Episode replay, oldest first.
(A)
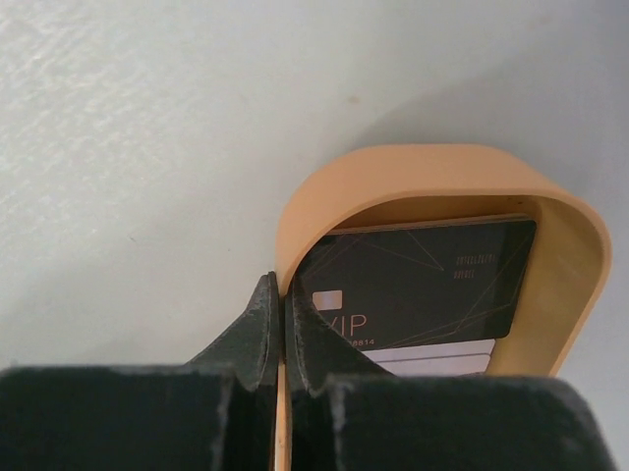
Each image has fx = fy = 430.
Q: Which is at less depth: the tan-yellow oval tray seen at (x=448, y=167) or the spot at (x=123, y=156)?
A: the tan-yellow oval tray seen at (x=448, y=167)
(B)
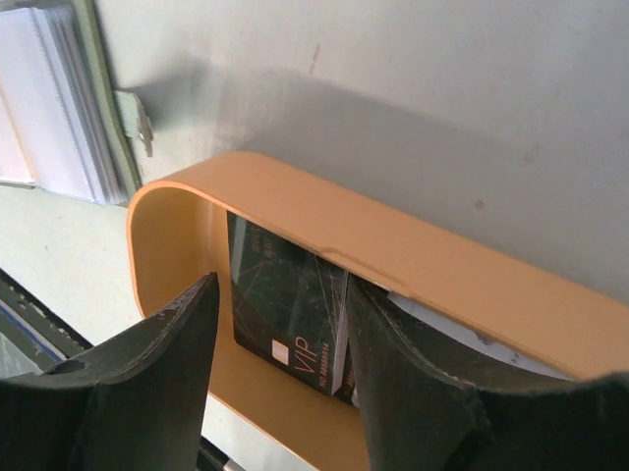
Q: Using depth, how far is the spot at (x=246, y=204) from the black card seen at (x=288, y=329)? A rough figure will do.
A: 7 centimeters
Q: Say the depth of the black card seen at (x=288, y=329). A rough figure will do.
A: 17 centimeters
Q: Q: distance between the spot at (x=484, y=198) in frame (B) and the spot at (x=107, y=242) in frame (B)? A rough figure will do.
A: 23 centimeters
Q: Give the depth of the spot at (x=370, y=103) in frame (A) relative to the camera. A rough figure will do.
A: 16 centimeters
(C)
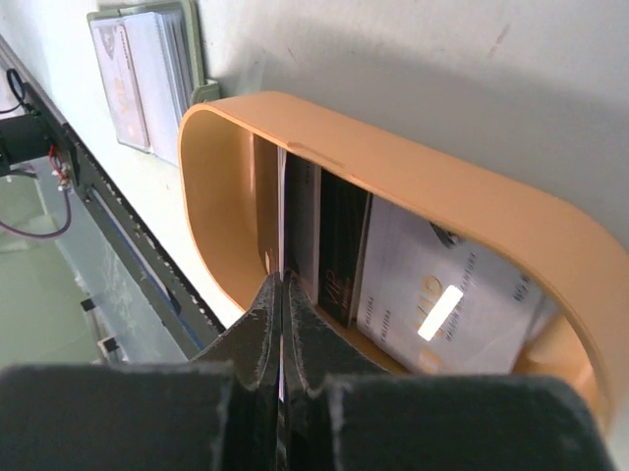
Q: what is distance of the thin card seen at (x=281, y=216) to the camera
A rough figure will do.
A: 19 centimeters
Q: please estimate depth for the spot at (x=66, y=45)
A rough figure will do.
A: 41 centimeters
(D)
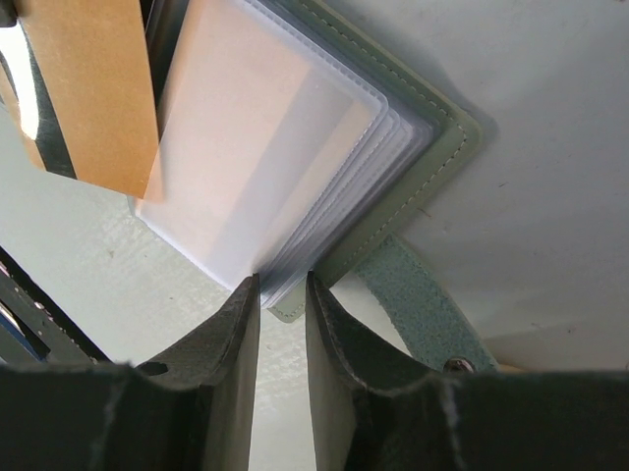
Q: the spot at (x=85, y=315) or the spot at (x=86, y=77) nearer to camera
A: the spot at (x=86, y=77)
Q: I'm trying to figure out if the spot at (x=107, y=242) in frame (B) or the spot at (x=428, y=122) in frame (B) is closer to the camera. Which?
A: the spot at (x=428, y=122) in frame (B)
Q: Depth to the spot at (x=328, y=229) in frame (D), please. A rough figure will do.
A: 12 centimeters
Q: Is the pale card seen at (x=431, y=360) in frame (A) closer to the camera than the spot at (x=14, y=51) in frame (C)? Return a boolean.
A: true
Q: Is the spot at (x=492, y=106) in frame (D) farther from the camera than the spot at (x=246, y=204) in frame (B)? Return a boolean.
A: false
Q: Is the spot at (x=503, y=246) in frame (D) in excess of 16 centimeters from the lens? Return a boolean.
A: false
